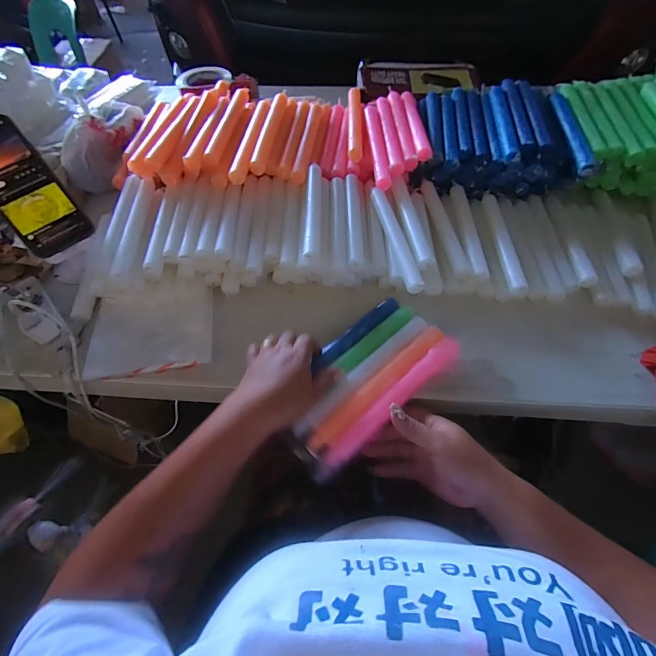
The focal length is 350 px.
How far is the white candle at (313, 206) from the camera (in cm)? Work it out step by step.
Endpoints: (315, 164), (311, 258)
True span ≈ 13.3 cm
Span in pixels = √((315 - 311)² + (258 - 164)²) = 94 px
Depth = focal length × true span / span in pixels = 350 × 13.3 / 94 = 49.5 cm
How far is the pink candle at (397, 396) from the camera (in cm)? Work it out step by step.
Endpoints: (315, 476), (457, 342)
True span ≈ 21.8 cm
Span in pixels = √((457 - 315)² + (476 - 342)²) = 195 px
Depth = focal length × true span / span in pixels = 350 × 21.8 / 195 = 39.1 cm
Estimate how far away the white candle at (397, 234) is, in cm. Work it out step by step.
Endpoints: (373, 187), (418, 293)
True span ≈ 15.8 cm
Span in pixels = √((418 - 373)² + (293 - 187)²) = 115 px
Depth = focal length × true span / span in pixels = 350 × 15.8 / 115 = 48.1 cm
